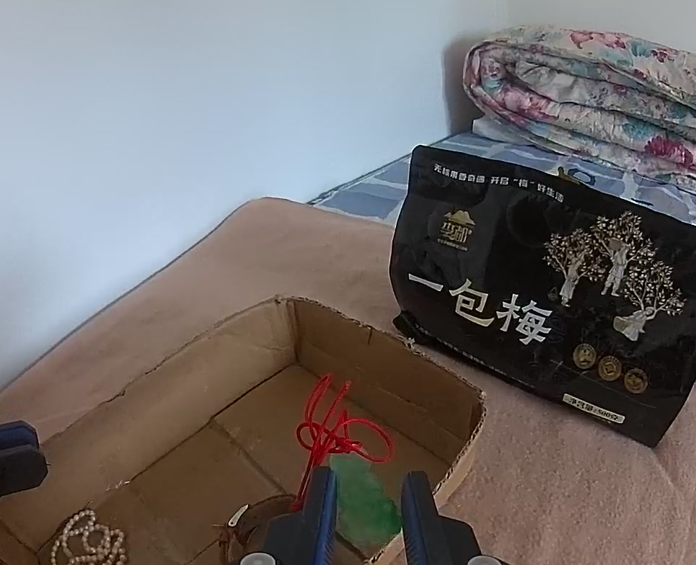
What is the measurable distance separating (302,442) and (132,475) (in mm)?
118

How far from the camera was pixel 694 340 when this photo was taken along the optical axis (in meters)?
0.21

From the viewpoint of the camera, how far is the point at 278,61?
56.3cm

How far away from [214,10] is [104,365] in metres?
0.42

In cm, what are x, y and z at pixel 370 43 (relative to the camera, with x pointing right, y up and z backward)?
(3.6, 43.2, -71.3)

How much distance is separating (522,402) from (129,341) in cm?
34.4

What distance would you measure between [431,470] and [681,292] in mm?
190

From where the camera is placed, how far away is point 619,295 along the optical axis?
24.2 centimetres

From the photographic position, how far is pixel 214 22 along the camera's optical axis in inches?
18.05

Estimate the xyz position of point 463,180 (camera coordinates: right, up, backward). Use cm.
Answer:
(7.9, 7.3, -29.8)

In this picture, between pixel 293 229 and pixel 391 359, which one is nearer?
pixel 391 359

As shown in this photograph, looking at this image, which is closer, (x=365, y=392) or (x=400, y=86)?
(x=365, y=392)

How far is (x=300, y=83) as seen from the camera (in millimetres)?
611

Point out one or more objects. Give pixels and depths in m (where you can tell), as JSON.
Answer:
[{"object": "green jade pendant", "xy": [370, 499], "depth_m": 0.212}, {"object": "pearl necklace", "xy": [89, 549]}, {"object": "red cord", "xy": [341, 426]}]

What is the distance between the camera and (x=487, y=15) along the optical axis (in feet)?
3.50

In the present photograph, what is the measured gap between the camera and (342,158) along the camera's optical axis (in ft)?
2.44

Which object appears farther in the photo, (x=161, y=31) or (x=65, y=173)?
(x=161, y=31)

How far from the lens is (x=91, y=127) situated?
1.250ft
